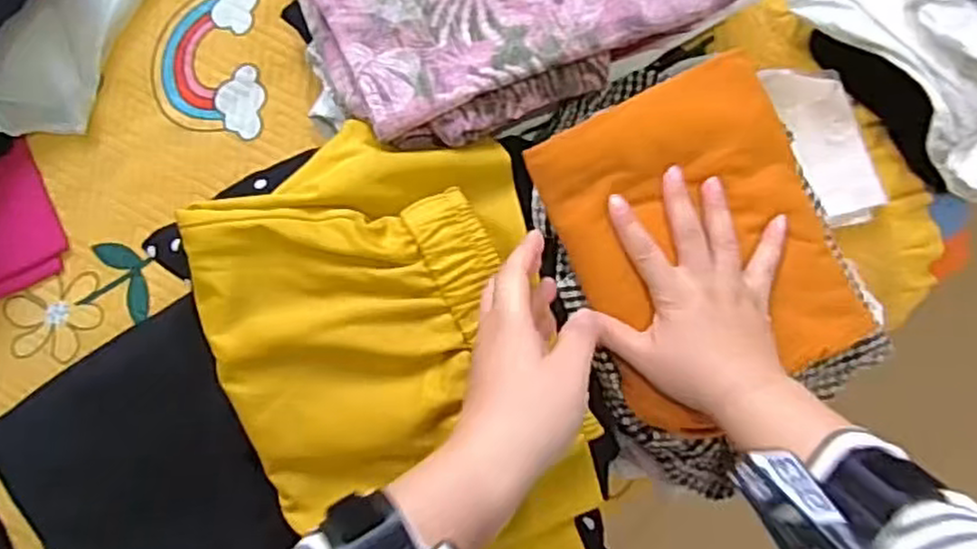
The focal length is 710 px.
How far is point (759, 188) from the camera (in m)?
0.452
